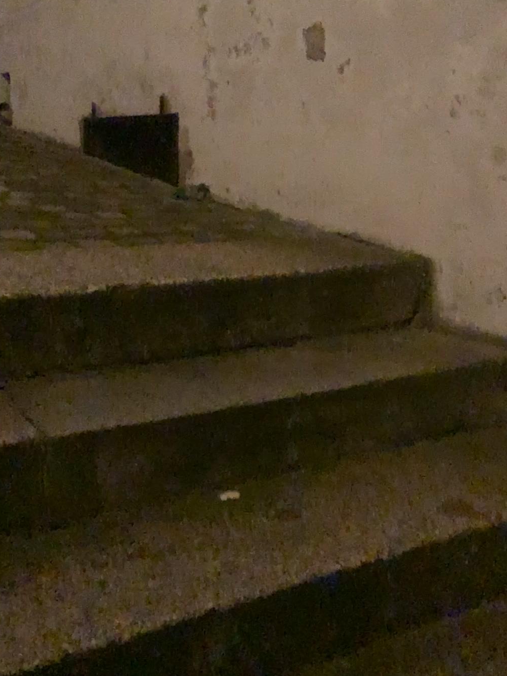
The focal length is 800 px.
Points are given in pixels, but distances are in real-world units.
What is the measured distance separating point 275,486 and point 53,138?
110 inches

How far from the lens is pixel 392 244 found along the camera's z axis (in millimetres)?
2031

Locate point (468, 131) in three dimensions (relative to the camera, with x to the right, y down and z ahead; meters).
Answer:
(0.48, -0.46, 1.79)

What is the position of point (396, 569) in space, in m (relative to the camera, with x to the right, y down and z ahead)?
(0.23, 0.37, 1.28)

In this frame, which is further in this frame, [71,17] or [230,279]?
[71,17]

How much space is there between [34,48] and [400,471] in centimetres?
311

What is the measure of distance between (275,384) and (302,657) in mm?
507

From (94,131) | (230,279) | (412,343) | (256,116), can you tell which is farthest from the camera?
(94,131)

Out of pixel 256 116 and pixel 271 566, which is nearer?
pixel 271 566

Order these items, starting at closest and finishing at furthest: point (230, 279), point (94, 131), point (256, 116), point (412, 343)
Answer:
point (230, 279), point (412, 343), point (256, 116), point (94, 131)

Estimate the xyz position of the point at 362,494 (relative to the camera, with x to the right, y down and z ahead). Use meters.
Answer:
(0.20, 0.28, 1.45)

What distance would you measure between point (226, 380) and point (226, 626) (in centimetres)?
53

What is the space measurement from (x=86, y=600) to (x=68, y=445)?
269 millimetres

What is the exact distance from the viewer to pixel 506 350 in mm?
1782

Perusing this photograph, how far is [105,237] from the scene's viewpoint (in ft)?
6.55

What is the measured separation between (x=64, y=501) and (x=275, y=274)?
0.71 meters

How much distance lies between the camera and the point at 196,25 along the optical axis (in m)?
2.68

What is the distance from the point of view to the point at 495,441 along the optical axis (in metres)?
1.70

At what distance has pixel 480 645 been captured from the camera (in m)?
1.28

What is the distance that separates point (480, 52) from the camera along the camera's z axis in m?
1.74

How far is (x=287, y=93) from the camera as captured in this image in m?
2.32

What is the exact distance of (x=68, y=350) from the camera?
5.02ft

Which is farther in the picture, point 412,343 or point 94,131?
point 94,131
